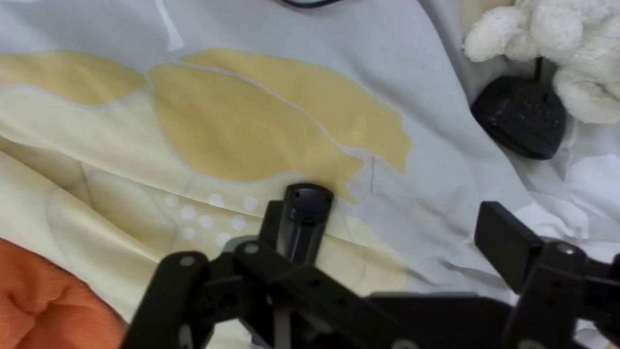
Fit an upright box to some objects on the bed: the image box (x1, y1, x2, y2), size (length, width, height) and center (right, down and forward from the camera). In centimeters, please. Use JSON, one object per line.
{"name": "black plastic device", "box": [471, 77, 566, 160], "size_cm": [9.2, 7.0, 2.5], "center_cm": [21.4, -6.0, 35.6]}

